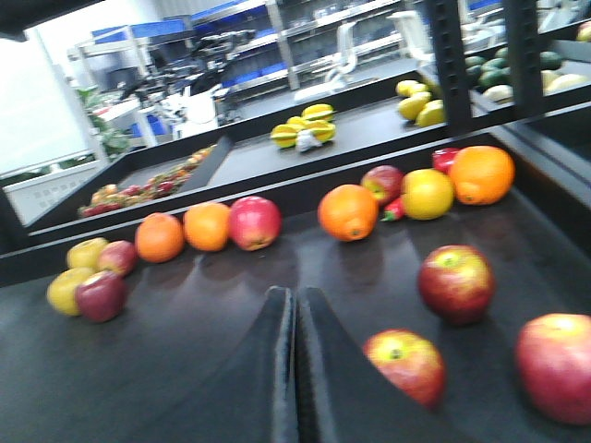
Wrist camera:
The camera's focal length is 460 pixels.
**Question:** The red apple at (552, 351) — left of the gripper or not?
**Answer:** no

**Question:** In the direction the fingers point, how far is the red apple at (552, 351) ahead of the jaws in millimeters? Leave out the unit.
**Answer:** 180

